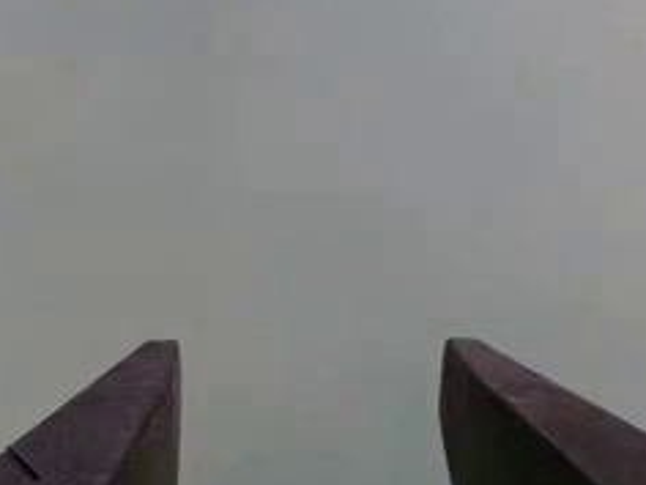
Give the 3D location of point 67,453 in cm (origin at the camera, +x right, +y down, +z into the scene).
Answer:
(-2.1, 1.8, 7.2)

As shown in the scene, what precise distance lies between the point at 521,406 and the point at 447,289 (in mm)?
163

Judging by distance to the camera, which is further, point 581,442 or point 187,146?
point 187,146

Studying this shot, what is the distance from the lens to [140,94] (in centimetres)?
26.5

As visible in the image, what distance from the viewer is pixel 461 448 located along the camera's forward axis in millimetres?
100

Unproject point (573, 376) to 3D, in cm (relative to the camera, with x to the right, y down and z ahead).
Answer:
(6.6, 3.6, 24.3)

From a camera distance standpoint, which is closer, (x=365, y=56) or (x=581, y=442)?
(x=581, y=442)

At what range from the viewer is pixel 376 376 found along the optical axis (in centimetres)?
24.4

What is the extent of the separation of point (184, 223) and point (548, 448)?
188 millimetres

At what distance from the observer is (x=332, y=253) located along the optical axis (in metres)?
0.25

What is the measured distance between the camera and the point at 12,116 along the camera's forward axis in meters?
0.27

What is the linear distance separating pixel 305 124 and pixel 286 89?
0.50 inches

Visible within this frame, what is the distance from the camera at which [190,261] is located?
253 millimetres

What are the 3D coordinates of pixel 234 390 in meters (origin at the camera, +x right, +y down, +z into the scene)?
(-0.025, 0.041, 0.245)

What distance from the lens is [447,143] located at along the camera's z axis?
10.19 inches

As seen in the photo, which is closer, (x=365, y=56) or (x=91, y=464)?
(x=91, y=464)

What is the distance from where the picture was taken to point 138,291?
25.2 cm

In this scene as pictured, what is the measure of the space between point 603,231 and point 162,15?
14.4cm

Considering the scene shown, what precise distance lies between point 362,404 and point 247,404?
0.103ft

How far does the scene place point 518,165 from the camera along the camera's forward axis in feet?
0.84

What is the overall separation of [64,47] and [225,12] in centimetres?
5.1
